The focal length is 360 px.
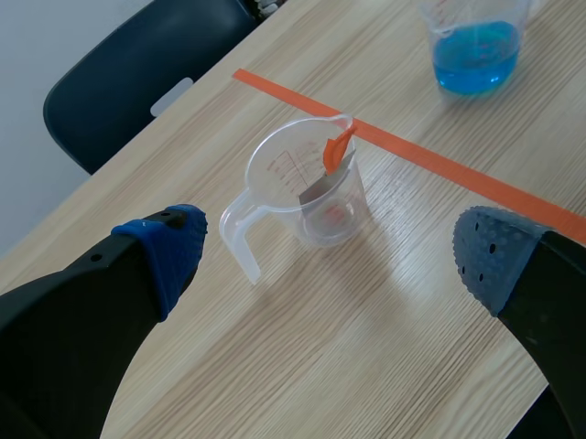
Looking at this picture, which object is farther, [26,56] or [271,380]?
[26,56]

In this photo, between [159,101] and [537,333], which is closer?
[537,333]

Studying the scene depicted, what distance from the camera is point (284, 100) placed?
476 millimetres

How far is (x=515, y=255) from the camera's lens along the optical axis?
0.089 meters

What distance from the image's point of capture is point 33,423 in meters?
0.062

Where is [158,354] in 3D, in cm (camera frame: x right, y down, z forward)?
(-13.1, 12.3, 34.1)

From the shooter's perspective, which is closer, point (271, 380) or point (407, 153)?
point (271, 380)

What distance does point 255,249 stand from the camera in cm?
36.5

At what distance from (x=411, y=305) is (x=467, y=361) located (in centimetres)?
5.4

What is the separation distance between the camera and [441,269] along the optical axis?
284 mm

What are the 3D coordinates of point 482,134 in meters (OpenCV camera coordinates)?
(0.174, -0.085, 0.334)

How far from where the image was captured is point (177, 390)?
1.029 feet

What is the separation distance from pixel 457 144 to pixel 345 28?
11.03 inches

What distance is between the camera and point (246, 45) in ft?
1.943

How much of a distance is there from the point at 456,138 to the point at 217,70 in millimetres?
409

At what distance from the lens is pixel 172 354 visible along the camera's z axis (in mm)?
335

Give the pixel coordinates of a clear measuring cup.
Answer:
(302, 187)

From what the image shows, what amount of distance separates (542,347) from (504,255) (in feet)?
0.077
